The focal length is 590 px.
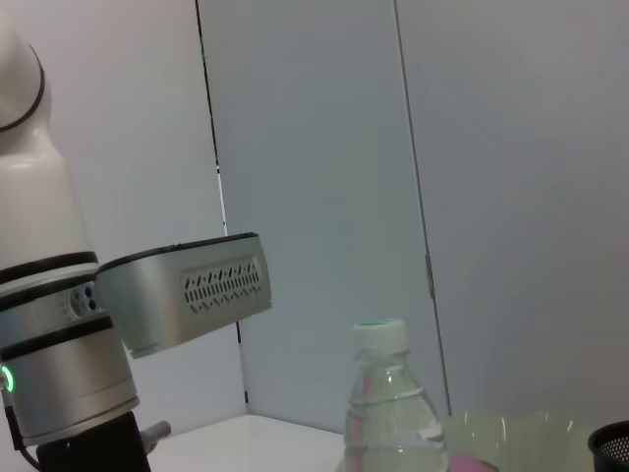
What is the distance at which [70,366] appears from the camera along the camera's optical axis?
0.307 meters

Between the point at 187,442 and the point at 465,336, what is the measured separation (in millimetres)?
428

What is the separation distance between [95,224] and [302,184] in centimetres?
29.5

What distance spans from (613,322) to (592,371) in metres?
0.048

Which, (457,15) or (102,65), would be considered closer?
(457,15)

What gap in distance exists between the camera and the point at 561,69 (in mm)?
507

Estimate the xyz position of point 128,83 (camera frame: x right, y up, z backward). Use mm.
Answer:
(-281, 225, -876)

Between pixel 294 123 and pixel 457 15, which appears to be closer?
pixel 457 15

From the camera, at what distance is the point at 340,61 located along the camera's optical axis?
2.333ft

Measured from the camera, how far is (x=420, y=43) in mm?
618

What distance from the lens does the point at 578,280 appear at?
0.511 metres

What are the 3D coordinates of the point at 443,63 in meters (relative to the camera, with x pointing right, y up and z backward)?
(0.123, 0.174, -0.597)

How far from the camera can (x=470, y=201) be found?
587 millimetres

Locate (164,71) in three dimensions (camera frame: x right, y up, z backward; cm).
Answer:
(-23.8, 25.3, -91.2)

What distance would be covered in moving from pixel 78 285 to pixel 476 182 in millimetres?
392

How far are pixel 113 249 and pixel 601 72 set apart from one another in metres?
0.647

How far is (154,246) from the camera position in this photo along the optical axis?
0.878 m

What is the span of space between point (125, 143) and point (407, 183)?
44.2cm

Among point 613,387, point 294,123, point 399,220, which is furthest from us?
point 294,123

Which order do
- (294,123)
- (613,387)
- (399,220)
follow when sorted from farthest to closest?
(294,123)
(399,220)
(613,387)

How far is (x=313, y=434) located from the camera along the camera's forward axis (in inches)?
30.75

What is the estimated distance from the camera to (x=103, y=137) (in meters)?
0.846
